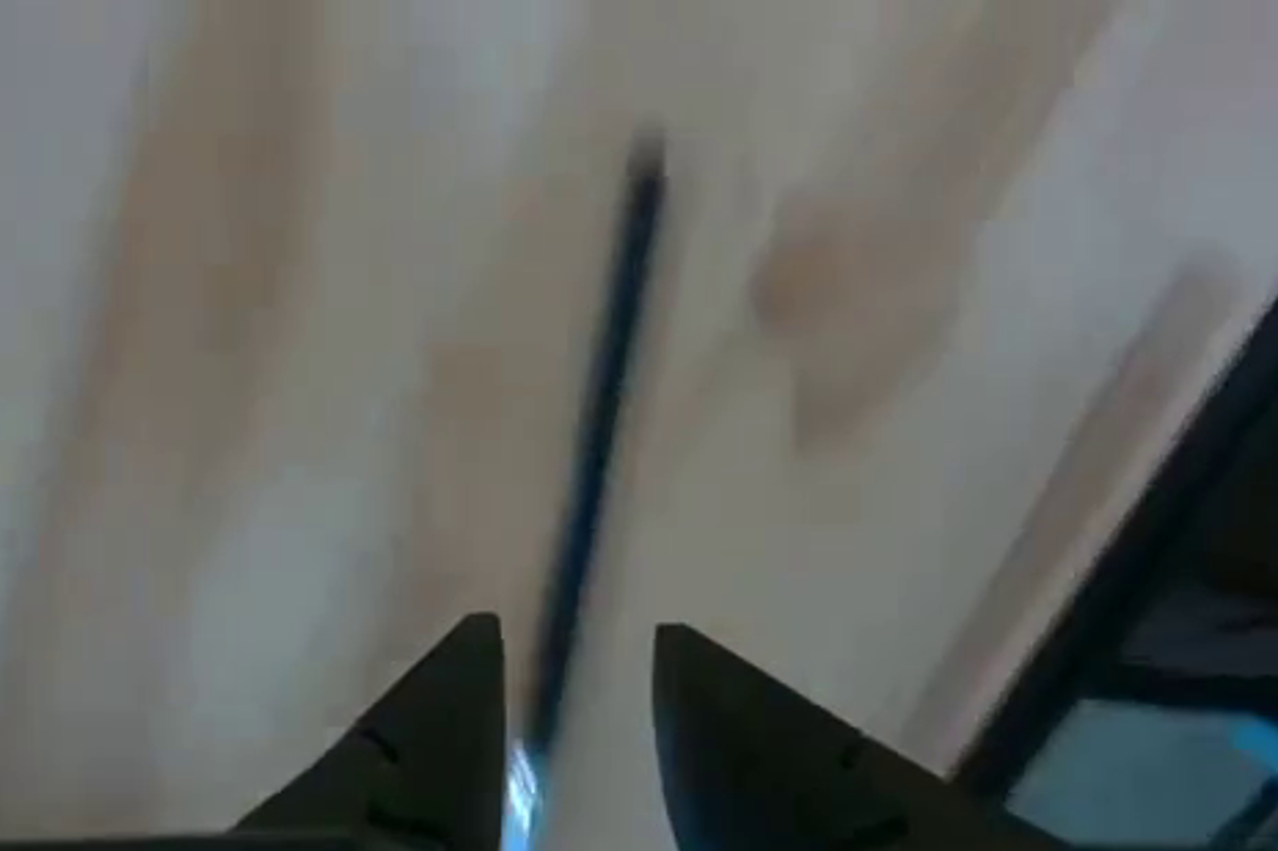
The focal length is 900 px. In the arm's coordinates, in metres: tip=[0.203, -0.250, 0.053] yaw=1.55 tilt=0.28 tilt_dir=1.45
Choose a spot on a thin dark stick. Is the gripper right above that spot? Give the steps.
Thin dark stick: at (590, 439)
Where the gripper would land: (492, 519)
Gap right in the image ≈ 0.018 m
Gap up in the image ≈ 0.013 m
Image right, in the arm's axes = (cos(yaw), sin(yaw)) = (cos(1.55), sin(1.55)) = (0.021, 1.000)
Image up, in the arm's axes = (-sin(yaw), cos(yaw)) = (-1.000, 0.021)
Move = gap right · image right + gap up · image up = 0.018 · (0.021, 1.000) + 0.013 · (-1.000, 0.021) = (-0.013, 0.018) m
New position = tip + move = (0.203, -0.250) + (-0.013, 0.018) = (0.190, -0.232) m
Distance to move = √((-0.013)² + 0.018²) = 0.022 m
Lined up (within 0.02 m)? 0.022 ≥ 0.02, so no
